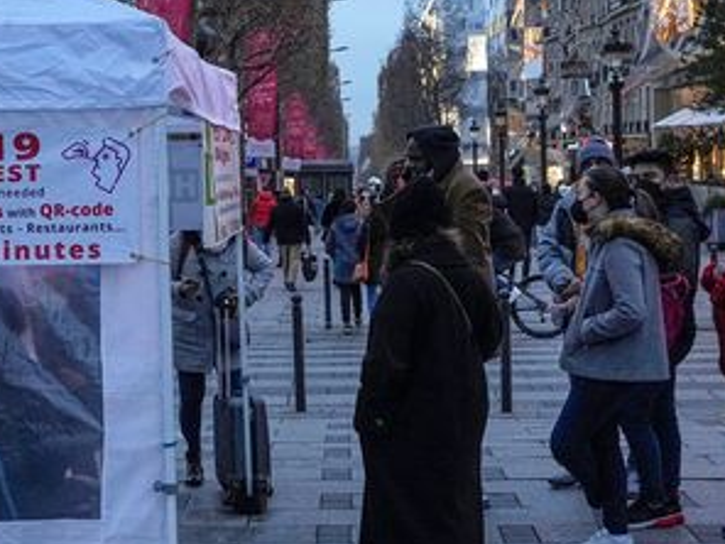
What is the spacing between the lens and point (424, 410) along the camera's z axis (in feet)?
20.3

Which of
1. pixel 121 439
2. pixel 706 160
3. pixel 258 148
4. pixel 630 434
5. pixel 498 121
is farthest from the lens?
pixel 498 121

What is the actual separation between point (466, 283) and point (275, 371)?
1041cm

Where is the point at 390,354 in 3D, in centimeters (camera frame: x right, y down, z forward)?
(10, 30, 611)

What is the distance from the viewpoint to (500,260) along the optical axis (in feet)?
43.5

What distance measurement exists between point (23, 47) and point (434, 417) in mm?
1997

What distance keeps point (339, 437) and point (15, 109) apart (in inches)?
254

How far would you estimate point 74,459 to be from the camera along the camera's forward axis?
234 inches

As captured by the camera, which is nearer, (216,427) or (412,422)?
(412,422)

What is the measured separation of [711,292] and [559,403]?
570 centimetres

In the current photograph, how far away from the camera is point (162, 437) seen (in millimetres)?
5902

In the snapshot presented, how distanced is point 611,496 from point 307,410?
5622 millimetres

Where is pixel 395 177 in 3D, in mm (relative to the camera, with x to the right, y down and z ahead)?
(265, -774, 13821)

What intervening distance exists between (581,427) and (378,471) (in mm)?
1822

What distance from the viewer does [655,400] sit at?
27.9 feet

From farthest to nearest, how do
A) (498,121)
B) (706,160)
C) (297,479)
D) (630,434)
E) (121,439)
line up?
1. (498,121)
2. (706,160)
3. (297,479)
4. (630,434)
5. (121,439)

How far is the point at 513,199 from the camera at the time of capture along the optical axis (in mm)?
28807

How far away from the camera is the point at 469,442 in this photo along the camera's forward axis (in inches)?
247

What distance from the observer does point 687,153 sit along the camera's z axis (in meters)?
43.6

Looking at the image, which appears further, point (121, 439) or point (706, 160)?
point (706, 160)

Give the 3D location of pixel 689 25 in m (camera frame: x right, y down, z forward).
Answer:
(11.93, -9.08, 63.18)

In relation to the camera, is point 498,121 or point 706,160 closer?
point 706,160

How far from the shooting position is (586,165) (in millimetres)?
9096
